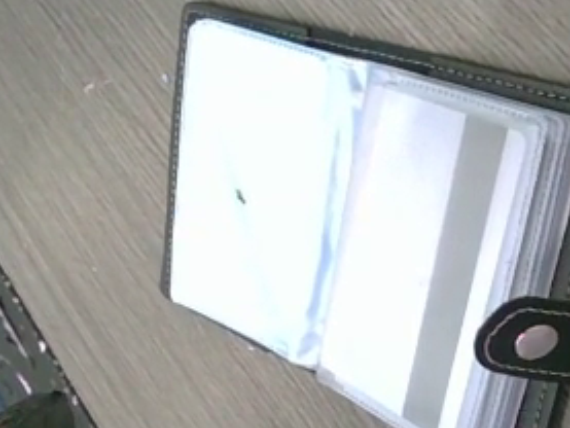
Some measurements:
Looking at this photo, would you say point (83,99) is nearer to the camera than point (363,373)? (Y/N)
N.

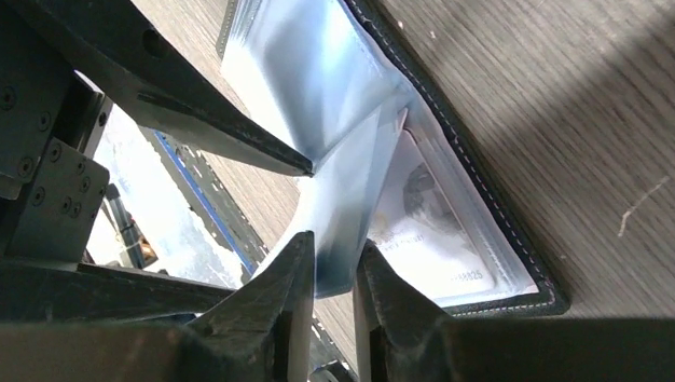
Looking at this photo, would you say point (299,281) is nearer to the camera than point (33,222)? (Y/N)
Y.

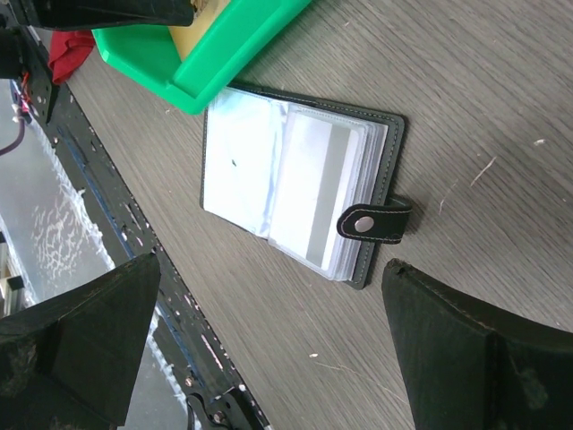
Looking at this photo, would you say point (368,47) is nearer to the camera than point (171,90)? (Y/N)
Y.

